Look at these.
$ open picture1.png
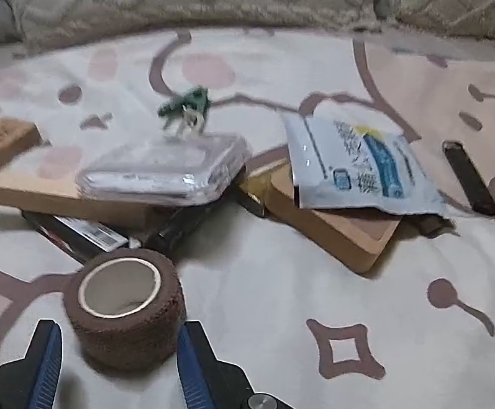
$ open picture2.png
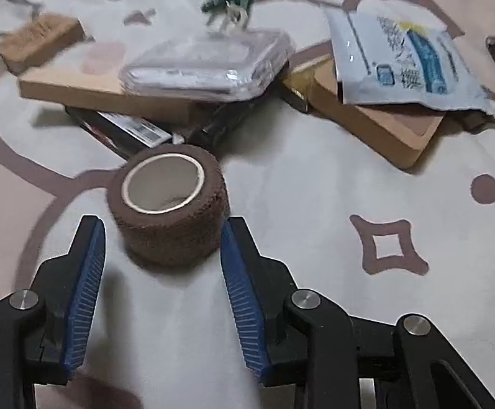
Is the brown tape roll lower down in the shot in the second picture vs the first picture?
No

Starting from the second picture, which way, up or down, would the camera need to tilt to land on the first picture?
Up

